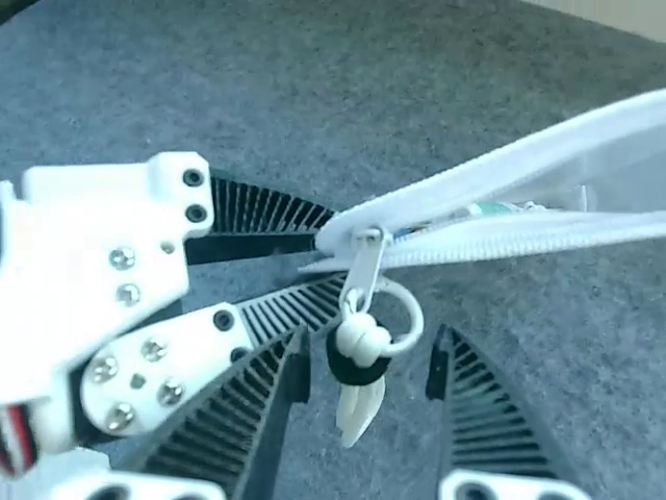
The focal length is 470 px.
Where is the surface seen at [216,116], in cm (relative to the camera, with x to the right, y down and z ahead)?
(-10.9, -11.4, 39.9)

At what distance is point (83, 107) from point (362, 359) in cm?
41.0

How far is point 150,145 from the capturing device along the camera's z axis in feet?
1.275

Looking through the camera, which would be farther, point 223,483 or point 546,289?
point 546,289

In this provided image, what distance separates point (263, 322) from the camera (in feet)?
0.440

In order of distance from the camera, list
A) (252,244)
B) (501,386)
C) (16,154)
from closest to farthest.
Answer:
1. (501,386)
2. (252,244)
3. (16,154)

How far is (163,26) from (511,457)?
1.695 feet

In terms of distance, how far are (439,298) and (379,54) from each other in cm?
24.2

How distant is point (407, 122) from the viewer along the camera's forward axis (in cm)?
37.3

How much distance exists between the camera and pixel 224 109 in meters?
0.402

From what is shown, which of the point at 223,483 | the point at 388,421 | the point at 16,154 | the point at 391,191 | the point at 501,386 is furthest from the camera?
the point at 16,154

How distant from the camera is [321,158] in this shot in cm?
36.2

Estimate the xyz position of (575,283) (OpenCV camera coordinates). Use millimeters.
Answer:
(143, 21, 291)

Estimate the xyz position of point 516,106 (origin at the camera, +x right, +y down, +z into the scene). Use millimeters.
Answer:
(135, -113, 371)

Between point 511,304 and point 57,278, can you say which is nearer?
point 57,278

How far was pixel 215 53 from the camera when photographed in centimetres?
44.3

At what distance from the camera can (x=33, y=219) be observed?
0.342 ft

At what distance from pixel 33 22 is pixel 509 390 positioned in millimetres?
616

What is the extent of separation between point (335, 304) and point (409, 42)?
351mm

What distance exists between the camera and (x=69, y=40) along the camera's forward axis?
0.479 metres

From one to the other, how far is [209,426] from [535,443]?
0.198 feet

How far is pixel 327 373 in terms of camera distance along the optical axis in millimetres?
277

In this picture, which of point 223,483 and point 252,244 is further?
point 252,244
